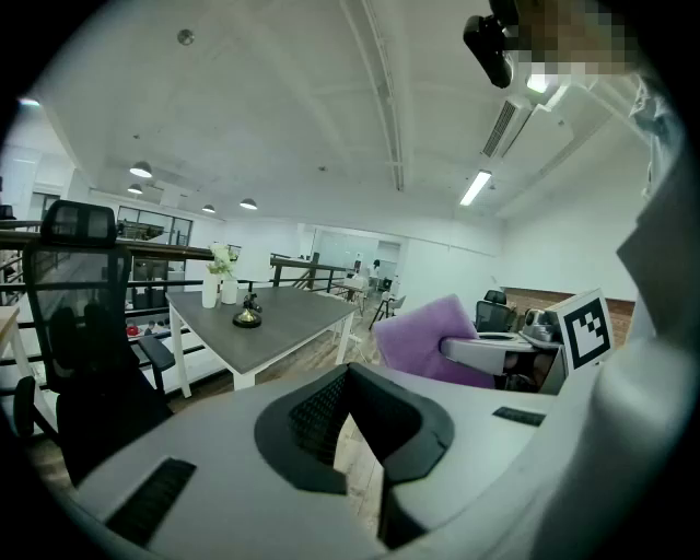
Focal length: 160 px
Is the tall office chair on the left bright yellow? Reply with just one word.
No
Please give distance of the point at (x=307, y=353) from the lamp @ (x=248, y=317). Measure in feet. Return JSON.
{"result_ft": 4.6}
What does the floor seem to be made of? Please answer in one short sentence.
The floor seems to be made of wood or wood-look planks.
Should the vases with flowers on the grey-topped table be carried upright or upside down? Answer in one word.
Upright
